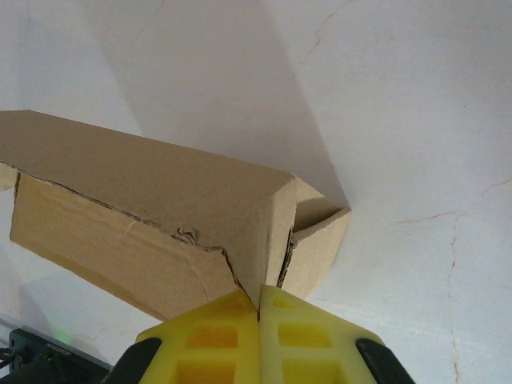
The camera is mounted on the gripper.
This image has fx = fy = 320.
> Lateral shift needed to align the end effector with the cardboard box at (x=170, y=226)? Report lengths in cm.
left by 2.2
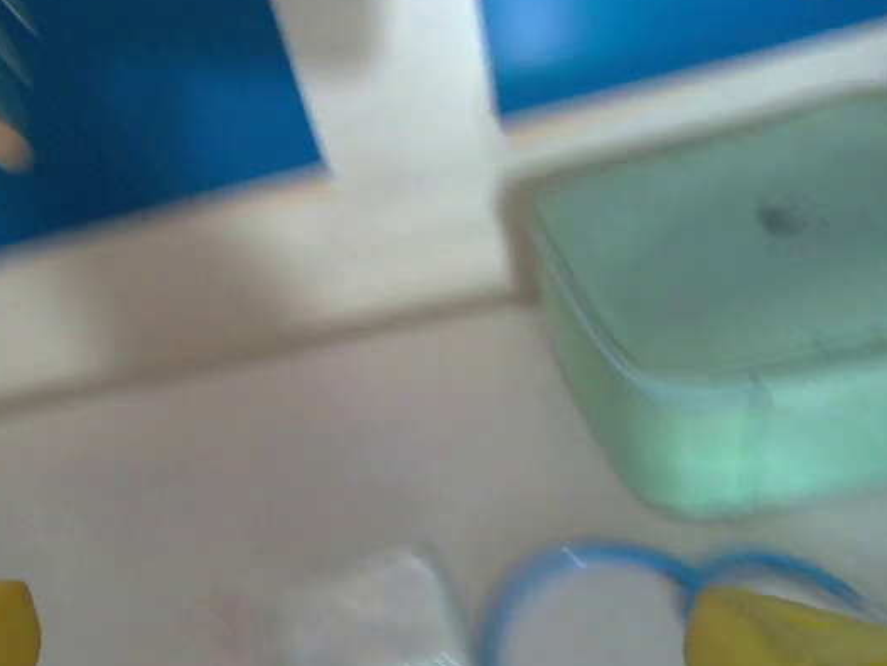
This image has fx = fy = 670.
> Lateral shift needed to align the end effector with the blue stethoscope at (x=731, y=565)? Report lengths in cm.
right by 17.5
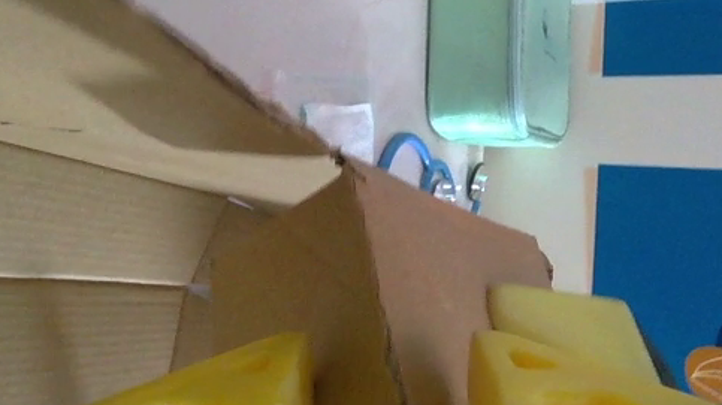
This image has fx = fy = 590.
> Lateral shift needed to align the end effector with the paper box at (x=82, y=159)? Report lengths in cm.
left by 12.1
